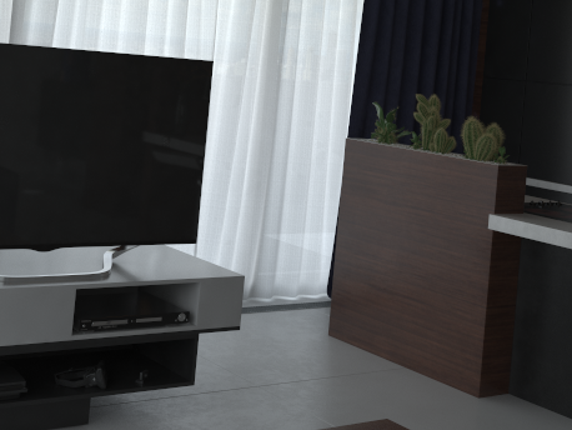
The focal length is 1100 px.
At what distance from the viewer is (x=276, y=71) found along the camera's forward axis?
5.96 m

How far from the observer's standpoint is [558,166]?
6278mm

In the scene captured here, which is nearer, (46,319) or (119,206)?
(46,319)

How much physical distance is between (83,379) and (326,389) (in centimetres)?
107

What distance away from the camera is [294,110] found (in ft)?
20.2

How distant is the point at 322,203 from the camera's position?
20.7 ft

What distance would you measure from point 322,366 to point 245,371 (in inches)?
14.8

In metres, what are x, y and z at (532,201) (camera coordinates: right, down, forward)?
(1.12, -0.06, 5.06)

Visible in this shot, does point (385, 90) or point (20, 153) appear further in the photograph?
point (385, 90)

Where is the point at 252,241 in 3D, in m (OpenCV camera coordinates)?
(-0.18, 0.14, 6.07)

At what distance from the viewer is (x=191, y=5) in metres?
5.64

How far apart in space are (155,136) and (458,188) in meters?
1.40

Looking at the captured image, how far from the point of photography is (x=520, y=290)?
475 centimetres

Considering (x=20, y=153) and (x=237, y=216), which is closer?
(x=20, y=153)

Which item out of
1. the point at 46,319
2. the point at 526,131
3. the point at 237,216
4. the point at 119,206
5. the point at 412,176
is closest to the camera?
the point at 46,319

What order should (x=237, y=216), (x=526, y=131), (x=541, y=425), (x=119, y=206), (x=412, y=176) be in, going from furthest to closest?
1. (x=526, y=131)
2. (x=237, y=216)
3. (x=412, y=176)
4. (x=541, y=425)
5. (x=119, y=206)

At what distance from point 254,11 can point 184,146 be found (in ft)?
5.83

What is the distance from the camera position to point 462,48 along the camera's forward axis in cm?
671

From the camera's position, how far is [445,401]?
4642 millimetres

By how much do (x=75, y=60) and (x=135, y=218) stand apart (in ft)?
2.08

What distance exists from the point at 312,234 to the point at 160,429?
8.05 feet

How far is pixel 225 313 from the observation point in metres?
4.20

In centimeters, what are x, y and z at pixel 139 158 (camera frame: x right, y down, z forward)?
(-54, -21, 412)
